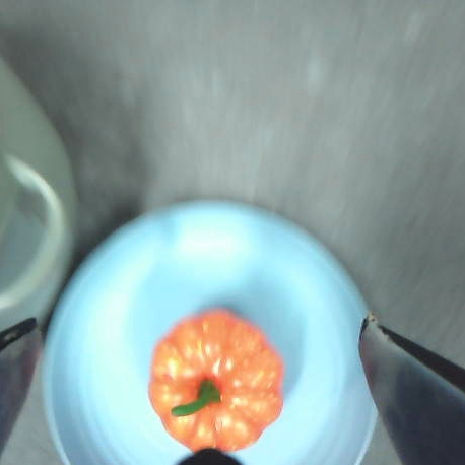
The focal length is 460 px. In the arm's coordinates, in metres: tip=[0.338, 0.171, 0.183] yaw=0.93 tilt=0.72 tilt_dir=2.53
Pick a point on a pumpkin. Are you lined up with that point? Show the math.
Pumpkin: at (216, 379)
Where the gripper would land if lowered vertically: (205, 365)
Offset right in the image ~ 0.005 m
Offset up in the image ~ -0.007 m
Image right, in the arm's axes = (cos(yaw), sin(yaw)) = (cos(0.93), sin(0.93)) = (0.598, 0.802)
Image up, in the arm's axes = (-sin(yaw), cos(yaw)) = (-0.802, 0.598)
Move = offset right * image right + offset up * image up = 0.005 * (0.598, 0.802) + (-0.007) * (-0.802, 0.598) = (0.009, 0.000) m
New position = tip + move = (0.338, 0.171) + (0.009, 0.000) = (0.347, 0.171) m
Length of the move = sqrt(0.009**2 + 0.000**2) = 0.009 m
Lined up (within 0.02 m)? 0.009 < 0.02, so yes
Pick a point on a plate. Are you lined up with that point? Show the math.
Plate: at (114, 306)
Where the gripper would land if lowered vertically: (205, 365)
Offset right in the image ~ -0.063 m
Offset up in the image ~ 0.043 m
Image right, in the arm's axes = (cos(yaw), sin(yaw)) = (cos(0.93), sin(0.93)) = (0.598, 0.802)
Image up, in the arm's axes = (-sin(yaw), cos(yaw)) = (-0.802, 0.598)
Move = offset right * image right + offset up * image up = -0.063 * (0.598, 0.802) + 0.043 * (-0.802, 0.598) = (-0.072, -0.025) m
New position = tip + move = (0.338, 0.171) + (-0.072, -0.025) = (0.266, 0.146) m
Length of the move = sqrt((-0.072)**2 + (-0.025)**2) = 0.076 m
Lined up (within 0.02 m)? 0.076 >= 0.02, so no
